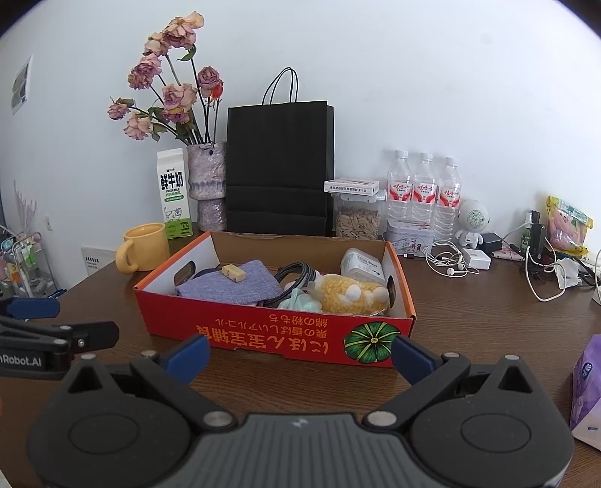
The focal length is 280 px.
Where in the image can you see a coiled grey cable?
(299, 268)

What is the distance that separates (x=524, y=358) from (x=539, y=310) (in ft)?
0.553

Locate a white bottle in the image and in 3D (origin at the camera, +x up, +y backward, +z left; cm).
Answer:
[363, 262], at (1.3, -42.2, -9.4)

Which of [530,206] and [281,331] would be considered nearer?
[281,331]

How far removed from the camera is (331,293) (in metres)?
0.320

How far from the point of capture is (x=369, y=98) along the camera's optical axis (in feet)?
1.897

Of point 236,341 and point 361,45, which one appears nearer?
point 236,341

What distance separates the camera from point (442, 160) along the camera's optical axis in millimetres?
589

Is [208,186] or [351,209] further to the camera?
[208,186]

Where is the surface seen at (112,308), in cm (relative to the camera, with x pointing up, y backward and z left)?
(-6.2, -38.8, 31.7)

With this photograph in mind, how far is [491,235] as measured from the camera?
613 mm

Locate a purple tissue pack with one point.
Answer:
(588, 390)

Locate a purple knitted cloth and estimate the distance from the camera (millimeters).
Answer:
[233, 287], 375 millimeters

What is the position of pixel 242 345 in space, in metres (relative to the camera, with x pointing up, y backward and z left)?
(-0.085, -0.308, 0.068)

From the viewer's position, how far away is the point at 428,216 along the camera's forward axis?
61.9 cm

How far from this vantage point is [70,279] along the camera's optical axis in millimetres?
1250

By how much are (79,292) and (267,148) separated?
516 mm

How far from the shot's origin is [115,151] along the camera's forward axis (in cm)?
82.0

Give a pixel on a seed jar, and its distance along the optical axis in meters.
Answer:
(357, 221), 0.601 meters

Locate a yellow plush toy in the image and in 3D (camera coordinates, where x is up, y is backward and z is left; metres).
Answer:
(349,295), at (-0.028, -0.316, -0.055)

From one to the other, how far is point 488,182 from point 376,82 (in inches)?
15.03

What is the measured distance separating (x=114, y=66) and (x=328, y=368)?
1.232 meters

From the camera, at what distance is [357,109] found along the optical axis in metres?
0.599
